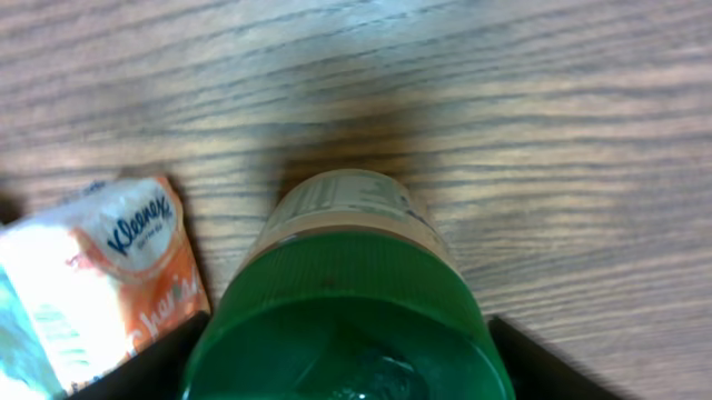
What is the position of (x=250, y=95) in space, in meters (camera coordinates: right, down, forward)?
(-0.037, -0.037, 0.130)

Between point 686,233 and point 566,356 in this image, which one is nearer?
point 686,233

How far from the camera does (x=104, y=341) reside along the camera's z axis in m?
0.103

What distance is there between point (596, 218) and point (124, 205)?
0.172 m

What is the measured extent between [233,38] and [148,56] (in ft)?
0.102

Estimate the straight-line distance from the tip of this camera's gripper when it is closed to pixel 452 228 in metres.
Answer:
0.069

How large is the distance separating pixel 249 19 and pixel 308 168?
5.5 centimetres

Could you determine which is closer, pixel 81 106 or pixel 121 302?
pixel 121 302

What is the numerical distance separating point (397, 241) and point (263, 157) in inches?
3.11

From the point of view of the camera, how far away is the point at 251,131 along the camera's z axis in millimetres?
134

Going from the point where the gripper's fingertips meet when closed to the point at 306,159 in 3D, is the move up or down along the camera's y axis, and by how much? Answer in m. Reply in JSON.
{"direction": "up", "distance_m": 0.050}

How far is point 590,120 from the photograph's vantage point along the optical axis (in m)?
0.131

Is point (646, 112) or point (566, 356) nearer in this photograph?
point (646, 112)

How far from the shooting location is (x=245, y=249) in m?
0.149

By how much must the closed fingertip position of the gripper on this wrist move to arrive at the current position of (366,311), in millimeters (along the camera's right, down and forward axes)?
(2, -17, -37)

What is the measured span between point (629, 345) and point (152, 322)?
0.198 meters

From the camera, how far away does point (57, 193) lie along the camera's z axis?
14.2 centimetres

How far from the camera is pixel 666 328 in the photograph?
6.28 inches

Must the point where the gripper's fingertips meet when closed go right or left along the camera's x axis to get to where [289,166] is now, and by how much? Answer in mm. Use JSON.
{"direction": "left", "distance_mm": 24}

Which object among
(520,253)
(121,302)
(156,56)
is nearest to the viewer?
(121,302)

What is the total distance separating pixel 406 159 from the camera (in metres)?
0.137

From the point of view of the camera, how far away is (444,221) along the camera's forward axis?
0.145 m

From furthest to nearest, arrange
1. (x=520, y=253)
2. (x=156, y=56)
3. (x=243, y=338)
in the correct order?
(x=520, y=253) → (x=156, y=56) → (x=243, y=338)

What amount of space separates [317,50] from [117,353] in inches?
4.51

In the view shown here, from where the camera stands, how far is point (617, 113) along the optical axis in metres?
0.130

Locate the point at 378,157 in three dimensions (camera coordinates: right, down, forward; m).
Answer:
(0.010, -0.016, 0.137)

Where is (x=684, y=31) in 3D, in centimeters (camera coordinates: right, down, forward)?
(11.2, -5.7, 12.2)
